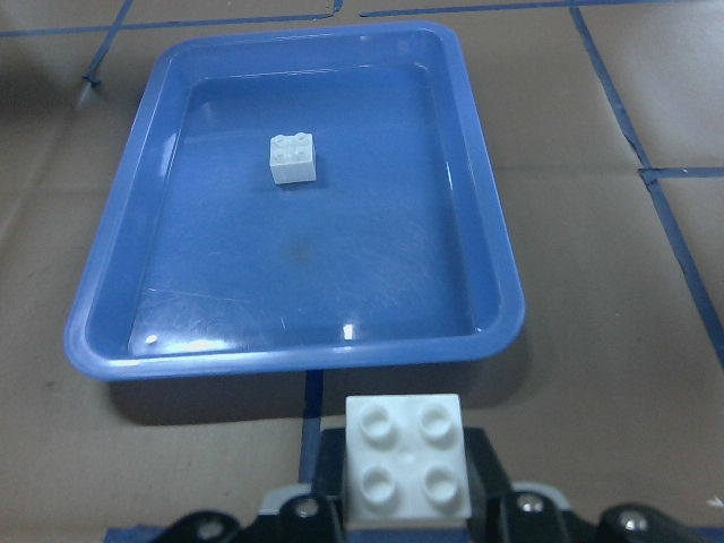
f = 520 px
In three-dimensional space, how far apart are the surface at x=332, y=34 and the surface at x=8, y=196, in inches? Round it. Estimated: 12 in.
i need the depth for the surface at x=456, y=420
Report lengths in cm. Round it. 14 cm or so.
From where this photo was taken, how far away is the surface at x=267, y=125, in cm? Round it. Somewhere near 44 cm.
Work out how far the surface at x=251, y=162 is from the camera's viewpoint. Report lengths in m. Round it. About 0.42 m.
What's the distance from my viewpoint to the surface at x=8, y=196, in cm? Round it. About 41 cm from the camera.
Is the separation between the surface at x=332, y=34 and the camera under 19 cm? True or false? False.
